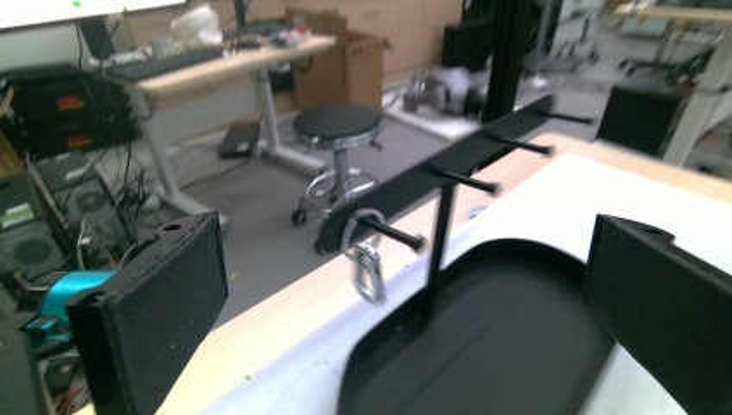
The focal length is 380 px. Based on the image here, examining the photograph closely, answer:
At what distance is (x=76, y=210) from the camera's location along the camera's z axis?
1.241m

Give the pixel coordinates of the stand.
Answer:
[444,230]

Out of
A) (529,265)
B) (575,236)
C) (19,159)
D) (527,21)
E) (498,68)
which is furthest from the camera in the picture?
(19,159)

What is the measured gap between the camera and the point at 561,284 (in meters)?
0.392

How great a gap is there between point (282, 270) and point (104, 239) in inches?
25.69

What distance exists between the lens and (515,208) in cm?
51.1

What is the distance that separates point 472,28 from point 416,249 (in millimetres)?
3257

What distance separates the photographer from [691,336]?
6.5 cm

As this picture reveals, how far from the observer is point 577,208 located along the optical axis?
50.7 cm

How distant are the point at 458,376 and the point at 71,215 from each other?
4.618ft

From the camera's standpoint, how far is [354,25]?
265.3 centimetres

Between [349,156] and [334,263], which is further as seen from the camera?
[349,156]

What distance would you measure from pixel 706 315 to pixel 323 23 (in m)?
2.178

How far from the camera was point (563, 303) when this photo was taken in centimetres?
37.2

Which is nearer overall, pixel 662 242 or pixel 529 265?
pixel 662 242

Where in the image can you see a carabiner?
(372, 270)

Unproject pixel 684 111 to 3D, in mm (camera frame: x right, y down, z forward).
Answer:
(1438, -434, 1679)

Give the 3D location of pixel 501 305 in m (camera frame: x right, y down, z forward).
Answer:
(0.135, 0.097, 0.373)

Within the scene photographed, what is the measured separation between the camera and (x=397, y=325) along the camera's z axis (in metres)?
0.347
